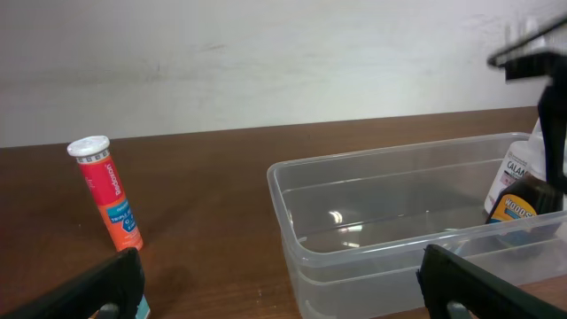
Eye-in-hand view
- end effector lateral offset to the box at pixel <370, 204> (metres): 0.103 to the right
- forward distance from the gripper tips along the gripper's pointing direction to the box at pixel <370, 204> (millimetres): 216
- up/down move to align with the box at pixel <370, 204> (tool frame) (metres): 0.127 down
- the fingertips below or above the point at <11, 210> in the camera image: below
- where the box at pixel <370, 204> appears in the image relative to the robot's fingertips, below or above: above
